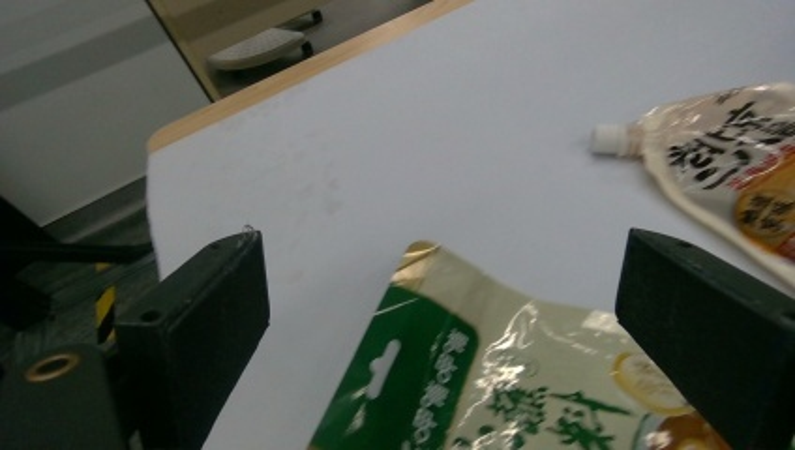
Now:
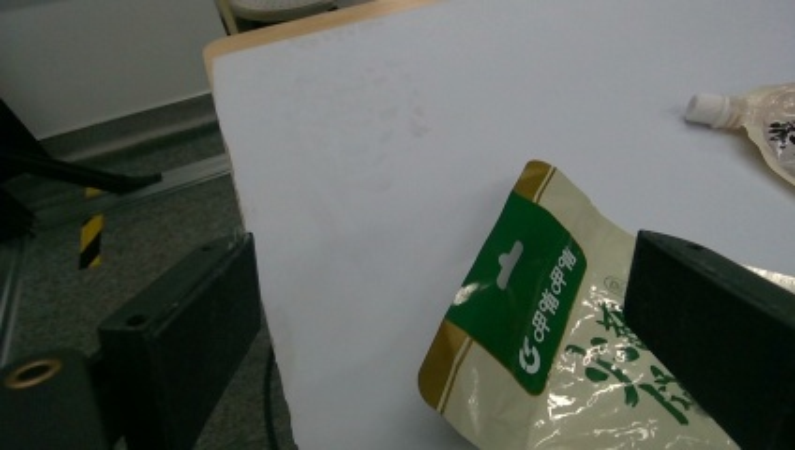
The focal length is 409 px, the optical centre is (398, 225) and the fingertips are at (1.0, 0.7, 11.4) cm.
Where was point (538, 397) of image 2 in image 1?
out of view
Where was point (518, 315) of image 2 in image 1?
[395, 421]
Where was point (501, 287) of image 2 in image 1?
[373, 396]
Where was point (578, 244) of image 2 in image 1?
[468, 322]
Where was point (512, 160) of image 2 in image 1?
[409, 232]
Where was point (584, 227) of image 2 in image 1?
[475, 301]
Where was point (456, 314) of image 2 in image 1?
[322, 437]
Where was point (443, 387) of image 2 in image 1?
out of view
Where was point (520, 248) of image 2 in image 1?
[396, 347]
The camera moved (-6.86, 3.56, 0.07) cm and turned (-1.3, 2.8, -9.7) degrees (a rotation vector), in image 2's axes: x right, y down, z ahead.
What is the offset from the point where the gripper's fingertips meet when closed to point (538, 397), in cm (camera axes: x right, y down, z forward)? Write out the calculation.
Match in image 1: out of view, so can't triangulate
Depth by eye ≈ 15.4 cm
Right of the camera ≈ 5.4 cm
Down from the camera ≈ 6.6 cm
From the fingertips = (right, down, depth) − fingertips = (5.4, 6.6, 15.4) − (1.0, 0.7, 11.4) = (4.4, 5.9, 4.0) cm
Would the fingertips close on that exact spot? no
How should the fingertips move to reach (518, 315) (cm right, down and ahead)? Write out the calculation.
Match in image 1: (395, 421)
Lens distortion: small
Corrected for the turn = (395, 421) rotated by (1.3, -2.8, 9.7) degrees = (343, 405)
Disparity in x = 343 − 518 = -175 px
Pixels from centre = 343 − 398 = -55 px
Depth = (focal length × move right − pixels from centre × move ahead) / disparity = (409 × (-6.86) − (-55) × 0.07) / (-175) = (-2805.74 − (-3.85)) / (-175) = -2801.89 / (-175) = 16.0 cm
Right of the camera = (x − centre x) × depth / focal length = (518 − 398) × 16.0 / 409 = 4.7 cm
Down from the camera = (y − centre y) × depth / focal length = (315 − 225) × 16.0 / 409 = 3.5 cm
From the fingertips = (right, down, depth) − fingertips = (4.7, 3.5, 16.0) − (1.0, 0.7, 11.4) = (3.7, 2.8, 4.6) cm
Would the fingertips close on that exact spot? no
